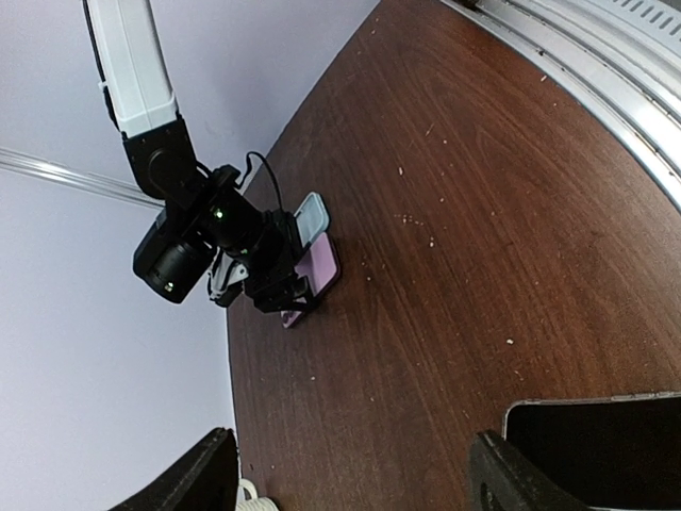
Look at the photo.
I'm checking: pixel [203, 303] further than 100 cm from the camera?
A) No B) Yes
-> A)
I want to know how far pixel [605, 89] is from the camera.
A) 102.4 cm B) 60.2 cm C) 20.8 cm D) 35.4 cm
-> C)
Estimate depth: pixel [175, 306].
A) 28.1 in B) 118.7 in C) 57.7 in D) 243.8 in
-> A)
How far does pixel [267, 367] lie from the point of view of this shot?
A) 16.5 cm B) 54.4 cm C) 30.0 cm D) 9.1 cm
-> B)
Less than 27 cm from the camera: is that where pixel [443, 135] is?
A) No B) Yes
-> A)
